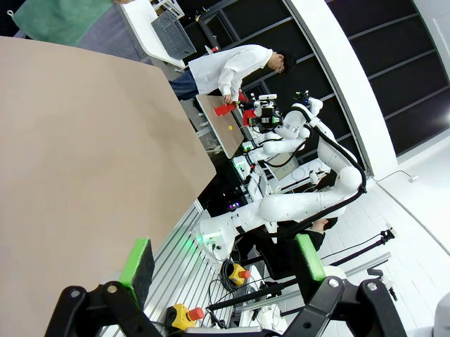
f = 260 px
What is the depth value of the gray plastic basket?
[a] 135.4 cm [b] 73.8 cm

a

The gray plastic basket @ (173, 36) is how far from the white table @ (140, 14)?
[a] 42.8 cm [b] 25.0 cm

b

